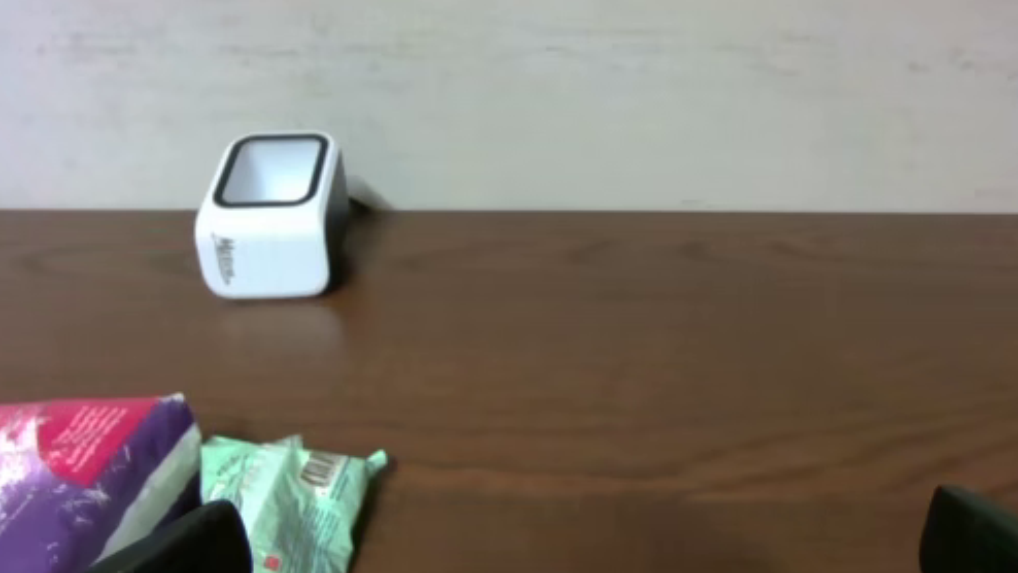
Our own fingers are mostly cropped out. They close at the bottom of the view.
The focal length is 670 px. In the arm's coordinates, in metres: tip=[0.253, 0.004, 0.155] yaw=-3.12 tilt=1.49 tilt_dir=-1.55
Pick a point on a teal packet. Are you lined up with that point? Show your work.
Teal packet: at (293, 487)
Spot straight below the gripper: below the image
Offset right in the image ≈ -0.121 m
Offset up in the image ≈ 0.143 m
Image right, in the arm's axes = (cos(yaw), sin(yaw)) = (cos(-3.12), sin(-3.12)) = (-1.000, -0.022)
Image up, in the arm's axes = (-sin(yaw), cos(yaw)) = (0.022, -1.000)
Move = offset right × image right + offset up × image up = -0.121 × (-1.000, -0.022) + 0.143 × (0.022, -1.000) = (0.124, -0.140) m
New position = tip + move = (0.253, 0.004) + (0.124, -0.140) = (0.377, -0.136) m
Distance to move = √(0.124² + (-0.140)²) = 0.187 m
Lined up (within 0.02 m)? 0.187 ≥ 0.02, so no
